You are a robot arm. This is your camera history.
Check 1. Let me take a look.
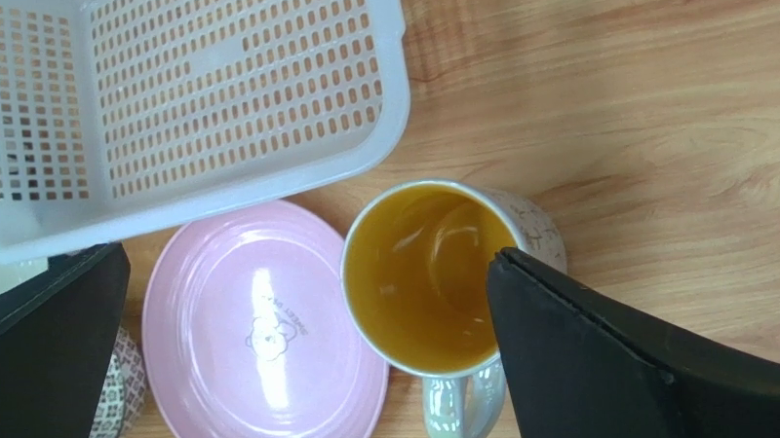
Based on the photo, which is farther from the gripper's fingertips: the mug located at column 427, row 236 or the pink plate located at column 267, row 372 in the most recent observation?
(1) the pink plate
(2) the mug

(1) the pink plate

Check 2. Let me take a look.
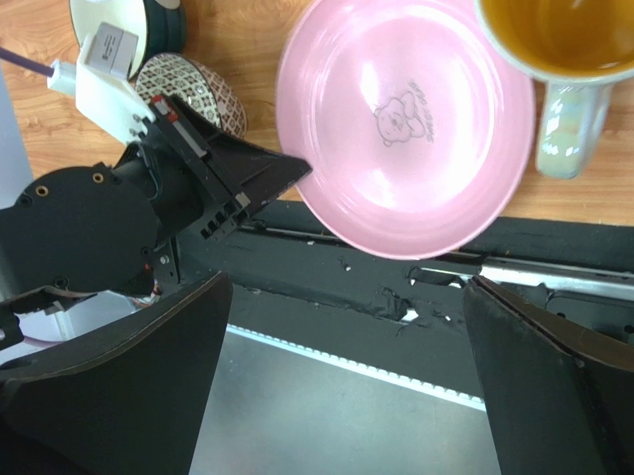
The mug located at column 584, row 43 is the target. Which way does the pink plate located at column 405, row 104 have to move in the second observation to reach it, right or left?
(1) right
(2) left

(1) right

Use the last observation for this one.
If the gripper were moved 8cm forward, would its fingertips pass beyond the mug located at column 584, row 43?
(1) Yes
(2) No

(2) No

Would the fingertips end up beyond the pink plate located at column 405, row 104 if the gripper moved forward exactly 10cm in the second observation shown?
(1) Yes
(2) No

(2) No

